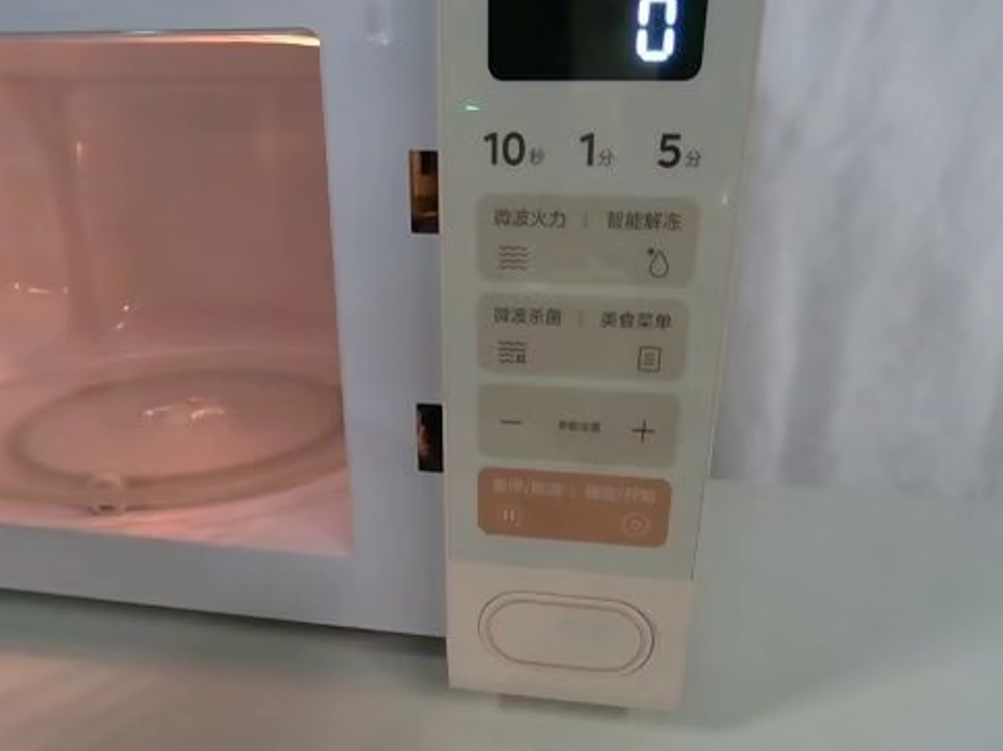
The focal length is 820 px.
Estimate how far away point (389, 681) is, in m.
0.313
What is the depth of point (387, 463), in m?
0.272
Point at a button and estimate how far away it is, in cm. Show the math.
Location: (574, 633)
Edge pixels: (478, 625), (652, 640)
Span in pixels = sqrt((652 - 478)^2 + (640 - 625)^2) = 175 px
True span ≈ 5.7 cm
Depth = focal length * true span / span in pixels = 820 * 5.7 / 175 = 26.7 cm
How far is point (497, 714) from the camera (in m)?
0.297
